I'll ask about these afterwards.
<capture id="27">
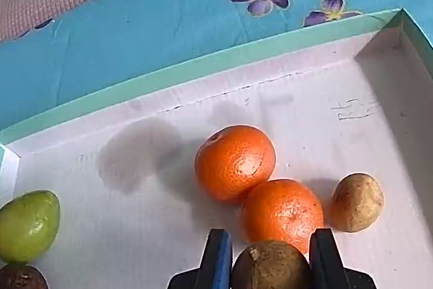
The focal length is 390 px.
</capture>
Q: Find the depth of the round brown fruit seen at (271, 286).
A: I'd say 10.3cm.
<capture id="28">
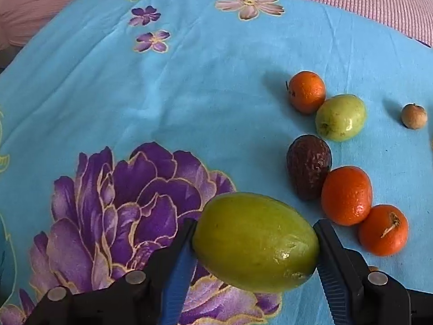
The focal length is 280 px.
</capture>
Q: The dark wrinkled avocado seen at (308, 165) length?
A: Around 4.5cm long.
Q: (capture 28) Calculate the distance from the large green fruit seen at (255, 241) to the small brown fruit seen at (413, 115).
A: Straight line: 20.9cm.
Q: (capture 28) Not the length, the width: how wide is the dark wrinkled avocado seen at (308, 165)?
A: Around 3.0cm across.
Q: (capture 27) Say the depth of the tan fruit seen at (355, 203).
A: It's 16.1cm away.
